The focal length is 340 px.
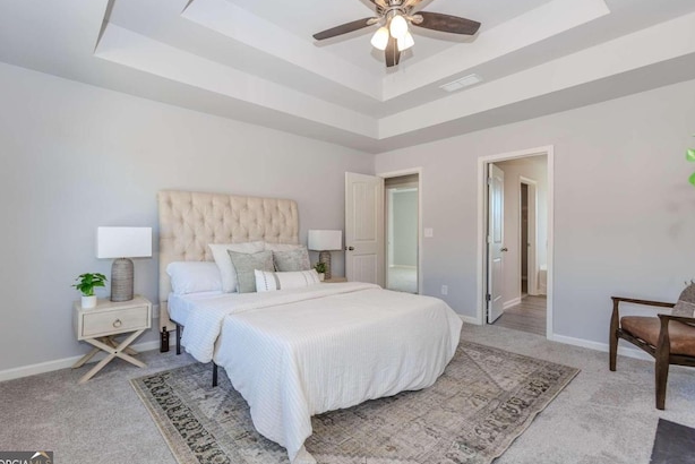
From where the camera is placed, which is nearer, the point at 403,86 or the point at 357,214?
the point at 403,86

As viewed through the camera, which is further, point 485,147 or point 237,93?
point 485,147

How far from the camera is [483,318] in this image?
444cm

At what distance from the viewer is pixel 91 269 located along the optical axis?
3.03 m

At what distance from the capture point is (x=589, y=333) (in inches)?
139

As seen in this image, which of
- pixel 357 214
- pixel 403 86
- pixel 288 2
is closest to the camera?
pixel 288 2

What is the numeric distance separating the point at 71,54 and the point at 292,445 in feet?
10.3

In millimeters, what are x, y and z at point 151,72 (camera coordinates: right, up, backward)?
(-1643, 1328, -2796)

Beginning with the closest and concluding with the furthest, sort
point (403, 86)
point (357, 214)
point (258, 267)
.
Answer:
point (258, 267)
point (403, 86)
point (357, 214)

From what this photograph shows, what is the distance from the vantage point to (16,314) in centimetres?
271

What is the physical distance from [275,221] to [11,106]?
8.17 ft

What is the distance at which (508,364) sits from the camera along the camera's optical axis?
3.02 m

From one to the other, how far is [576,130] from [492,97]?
97 centimetres

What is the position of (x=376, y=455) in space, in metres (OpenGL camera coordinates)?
(0.15, -1.18, -1.77)

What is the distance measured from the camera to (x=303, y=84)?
3.59 metres

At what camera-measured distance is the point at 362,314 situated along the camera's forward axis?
91.4 inches

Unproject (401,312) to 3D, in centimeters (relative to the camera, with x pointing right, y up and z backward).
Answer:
(38, -58, -241)

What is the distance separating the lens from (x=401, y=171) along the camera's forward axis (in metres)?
5.27

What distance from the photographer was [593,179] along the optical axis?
3523 millimetres

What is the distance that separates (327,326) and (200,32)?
2.48 m

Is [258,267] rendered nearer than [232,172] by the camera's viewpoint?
Yes

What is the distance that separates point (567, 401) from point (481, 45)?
302 centimetres

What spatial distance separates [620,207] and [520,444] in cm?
268
